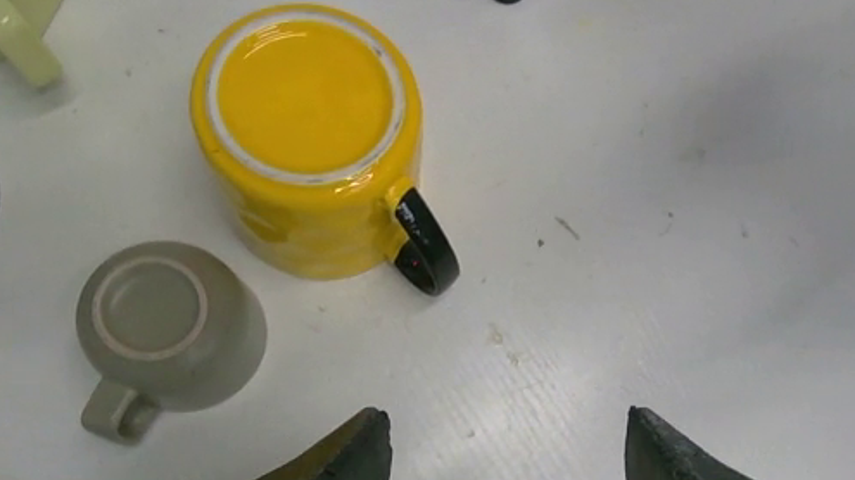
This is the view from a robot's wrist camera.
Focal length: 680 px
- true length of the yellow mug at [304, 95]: 0.11 metres
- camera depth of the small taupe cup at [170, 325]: 0.25 metres
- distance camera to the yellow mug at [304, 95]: 0.24 metres
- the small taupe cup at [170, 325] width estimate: 0.07 metres
